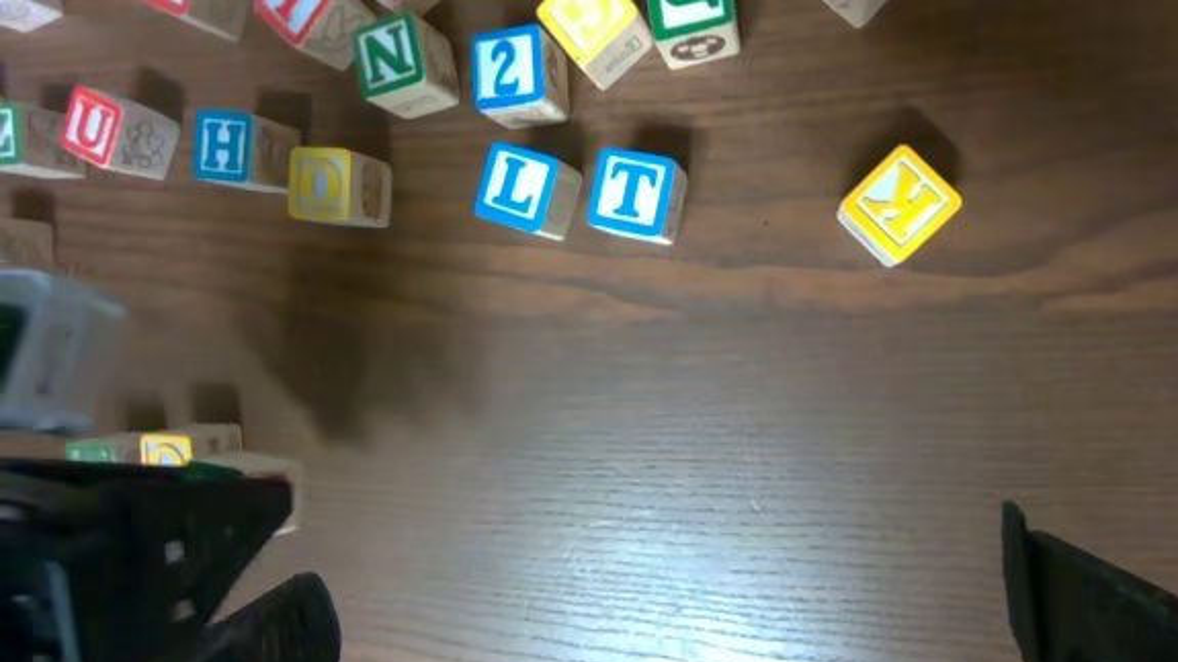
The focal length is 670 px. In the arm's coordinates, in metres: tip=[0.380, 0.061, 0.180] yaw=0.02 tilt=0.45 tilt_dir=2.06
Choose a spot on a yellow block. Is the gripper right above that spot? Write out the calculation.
Yellow block: pixel (904, 201)
Where the gripper would land: (749, 438)
Offset right in the picture ≈ 0.056 m
Offset up in the picture ≈ 0.089 m
Picture right, in the arm's axes = (cos(yaw), sin(yaw)) = (cos(0.02), sin(0.02)) = (1.000, 0.020)
Picture up, in the arm's axes = (-sin(yaw), cos(yaw)) = (-0.020, 1.000)
Move = offset right × picture right + offset up × picture up = 0.056 × (1.000, 0.020) + 0.089 × (-0.020, 1.000) = (0.054, 0.090) m
New position = tip + move = (0.380, 0.061) + (0.054, 0.090) = (0.434, 0.151) m
Distance to move = √(0.054² + 0.090²) = 0.105 m
Lined up (within 0.02 m)? 0.105 ≥ 0.02, so no
